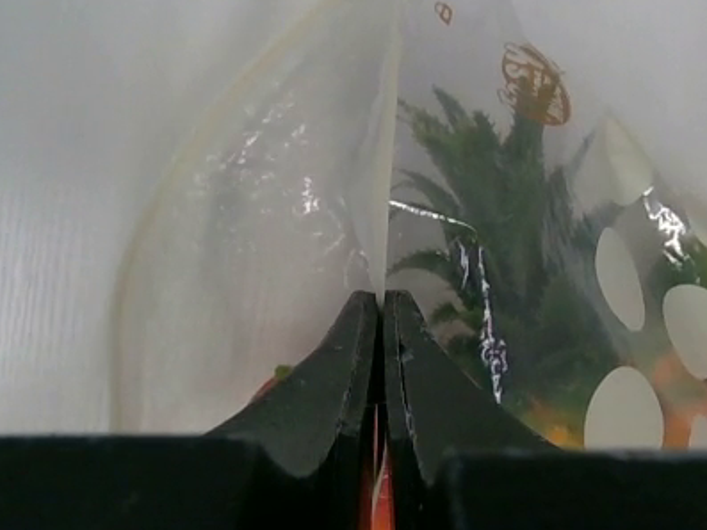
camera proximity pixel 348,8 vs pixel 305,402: pixel 305,402
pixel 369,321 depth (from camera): 123 millimeters
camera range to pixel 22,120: 313 millimeters
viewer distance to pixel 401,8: 313 millimeters
